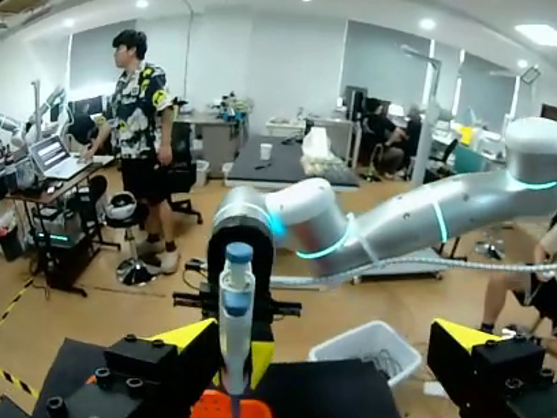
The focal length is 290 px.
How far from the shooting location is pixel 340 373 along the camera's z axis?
476 mm

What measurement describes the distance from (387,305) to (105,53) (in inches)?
227.94

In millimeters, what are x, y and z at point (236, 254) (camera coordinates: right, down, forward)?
(-27, 29, 183)

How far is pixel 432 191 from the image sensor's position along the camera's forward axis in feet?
1.32

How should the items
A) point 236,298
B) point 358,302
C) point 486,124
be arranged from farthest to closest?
point 486,124 → point 358,302 → point 236,298

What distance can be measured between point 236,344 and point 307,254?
26.9 cm

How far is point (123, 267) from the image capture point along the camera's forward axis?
1870 millimetres

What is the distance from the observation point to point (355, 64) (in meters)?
4.46

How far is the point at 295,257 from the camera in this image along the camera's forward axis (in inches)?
86.17

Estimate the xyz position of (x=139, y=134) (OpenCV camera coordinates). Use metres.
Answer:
(-0.874, -0.458, 1.620)

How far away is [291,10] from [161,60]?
2.32m

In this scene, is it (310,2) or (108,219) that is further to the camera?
(310,2)

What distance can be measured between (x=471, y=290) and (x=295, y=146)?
69.51 inches

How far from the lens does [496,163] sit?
306.7 cm

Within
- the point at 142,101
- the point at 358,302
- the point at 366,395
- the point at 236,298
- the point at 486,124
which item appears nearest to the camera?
the point at 236,298

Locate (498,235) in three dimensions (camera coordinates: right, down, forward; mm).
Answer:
(2439, 291, 2547)

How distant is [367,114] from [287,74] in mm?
1490

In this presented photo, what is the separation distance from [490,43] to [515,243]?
317.9cm

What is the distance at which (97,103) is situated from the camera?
14.280ft

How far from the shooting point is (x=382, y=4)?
2.95 meters

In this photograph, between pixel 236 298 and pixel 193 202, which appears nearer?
pixel 236 298

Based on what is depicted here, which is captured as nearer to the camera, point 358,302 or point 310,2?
point 358,302

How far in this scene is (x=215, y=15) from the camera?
396.6cm
